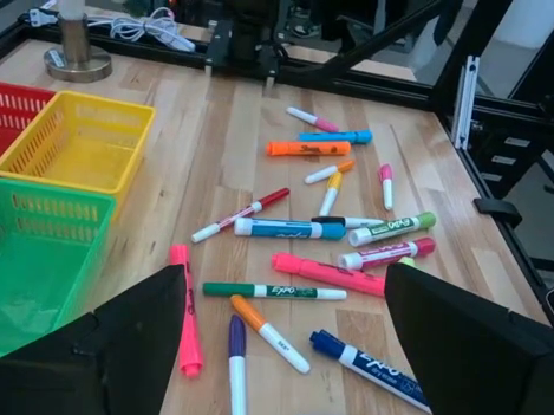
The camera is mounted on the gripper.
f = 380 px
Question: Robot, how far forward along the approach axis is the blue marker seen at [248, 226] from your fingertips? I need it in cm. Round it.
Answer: 27

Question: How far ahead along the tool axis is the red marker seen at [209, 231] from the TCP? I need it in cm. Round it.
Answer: 27

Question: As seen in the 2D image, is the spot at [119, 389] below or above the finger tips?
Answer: below

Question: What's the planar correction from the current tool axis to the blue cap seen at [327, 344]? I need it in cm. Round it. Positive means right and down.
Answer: (5, 15)

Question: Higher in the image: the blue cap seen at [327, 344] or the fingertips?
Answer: the fingertips

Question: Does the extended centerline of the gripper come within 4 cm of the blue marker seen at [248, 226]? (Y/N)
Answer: N

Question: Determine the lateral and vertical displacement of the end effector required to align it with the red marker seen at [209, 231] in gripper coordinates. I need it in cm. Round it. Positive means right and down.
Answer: (-6, 9)

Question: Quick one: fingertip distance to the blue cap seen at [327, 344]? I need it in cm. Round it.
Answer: 23

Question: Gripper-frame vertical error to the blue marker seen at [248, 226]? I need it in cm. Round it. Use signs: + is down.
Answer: 9

